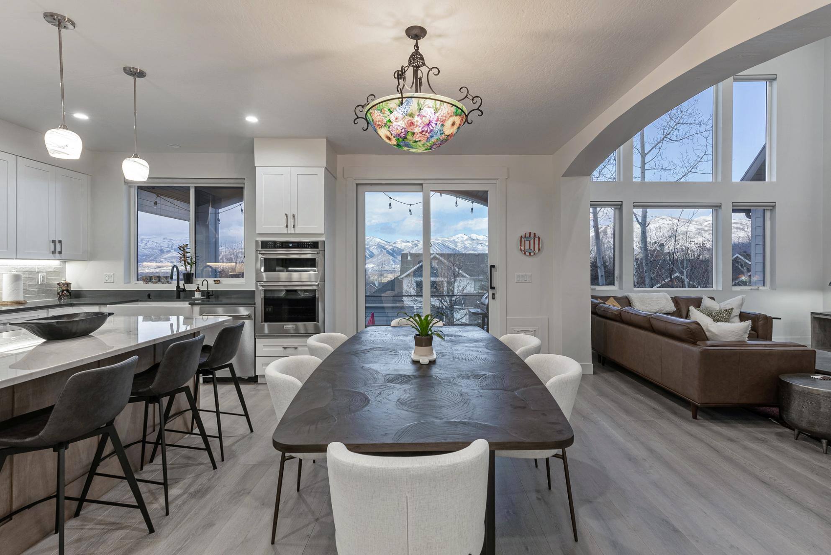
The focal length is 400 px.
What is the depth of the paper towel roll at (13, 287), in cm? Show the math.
Edges: (14, 272), (14, 302)
Actual span ≈ 29.1 cm
Span in the image = 302 - 272 = 30 px
Depth = focal length × actual span / span in the image = 400 × 29.1 / 30 = 388.0 cm
